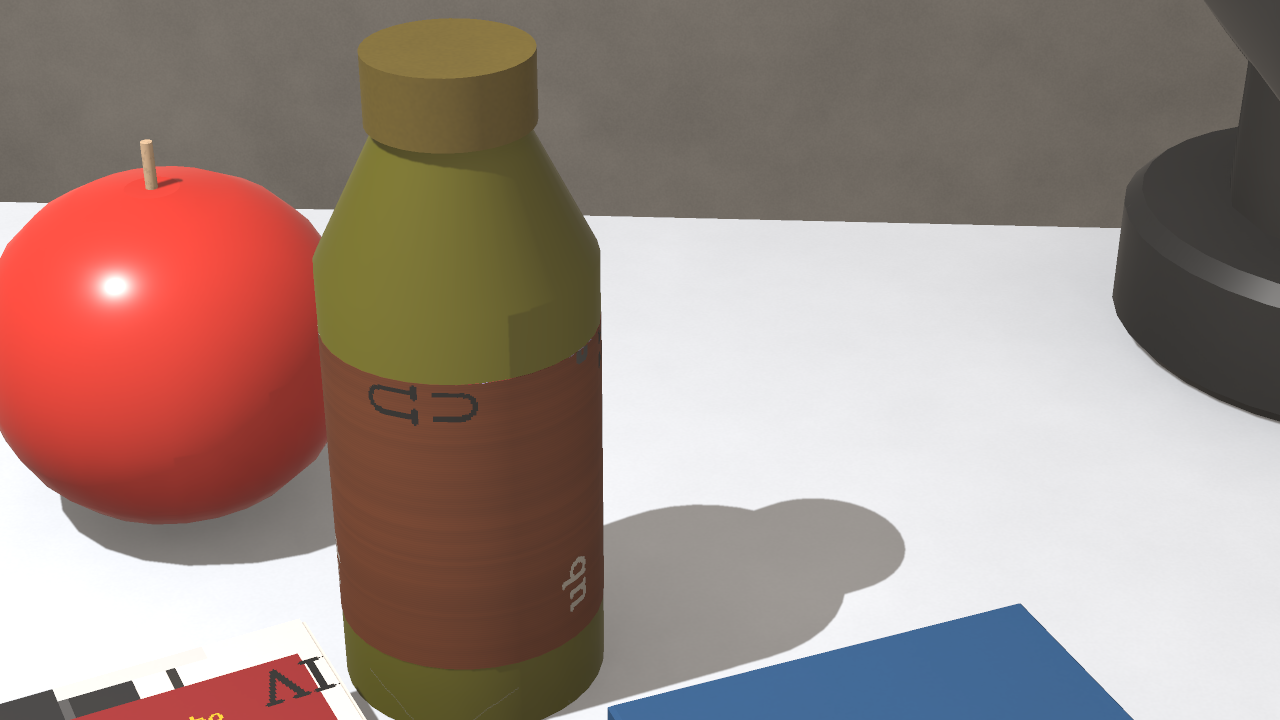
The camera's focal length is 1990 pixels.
the bottle located at 462,388 depth ... 33.6 centimeters
range the bottle located at 462,388 to the surface at 1238,284 ... 21.4 centimeters
the surface at 403,164 z distance from camera ... 33.0 centimeters
the surface at 553,669 depth ... 37.1 centimeters
more distant of the surface at 1238,284 / the surface at 352,637 ... the surface at 1238,284
depth to the surface at 526,539 ... 35.4 centimeters
